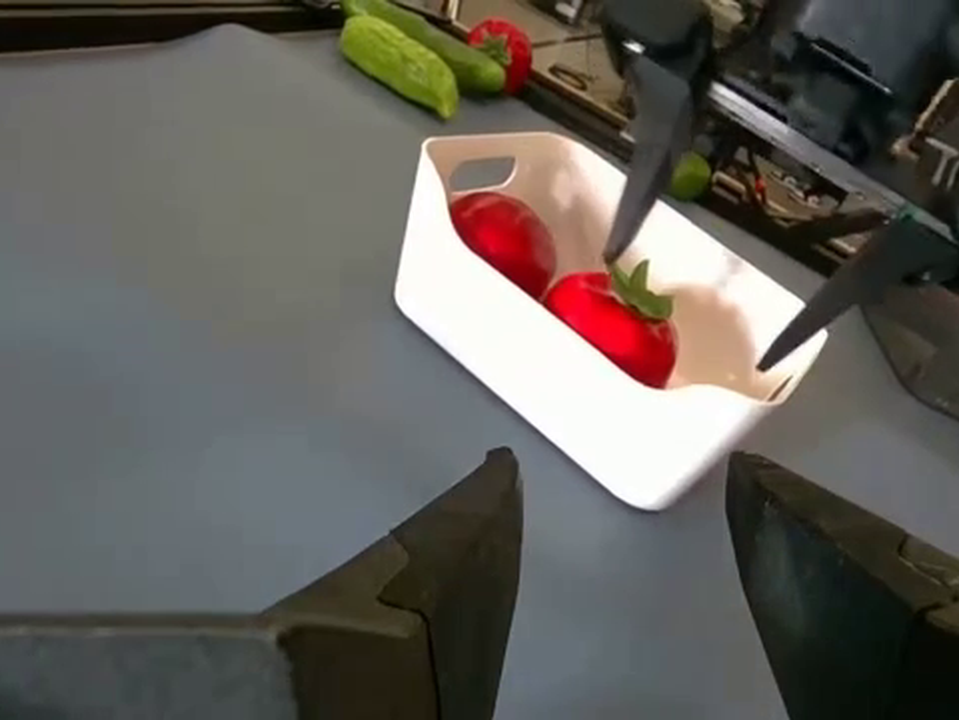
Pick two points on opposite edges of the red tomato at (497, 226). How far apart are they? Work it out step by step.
Actual size ≈ 5.8 cm
Edges: (461, 198), (554, 270)
Size in pixels = √((554 − 461)² + (270 − 198)²) = 118 px
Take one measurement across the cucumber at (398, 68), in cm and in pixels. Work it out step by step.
Actual size ≈ 4.3 cm
Edges: (388, 85), (417, 42)
Size in pixels = √((417 − 388)² + (85 − 42)²) = 52 px
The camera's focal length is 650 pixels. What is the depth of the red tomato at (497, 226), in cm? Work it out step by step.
Distance = focal length × actual size ÷ size in pixels = 650 × 5.8 ÷ 118 = 31.9 cm
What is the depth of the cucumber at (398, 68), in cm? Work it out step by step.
Distance = focal length × actual size ÷ size in pixels = 650 × 4.3 ÷ 52 = 53.8 cm
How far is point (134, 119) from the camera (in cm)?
34.4
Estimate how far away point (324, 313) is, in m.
0.29
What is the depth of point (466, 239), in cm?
30.5
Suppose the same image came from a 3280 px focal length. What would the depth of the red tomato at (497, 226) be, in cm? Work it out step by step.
Distance = focal length × actual size ÷ size in pixels = 3280 × 5.8 ÷ 118 = 161.2 cm
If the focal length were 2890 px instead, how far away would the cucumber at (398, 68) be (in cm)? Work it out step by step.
Distance = focal length × actual size ÷ size in pixels = 2890 × 4.3 ÷ 52 = 239.0 cm
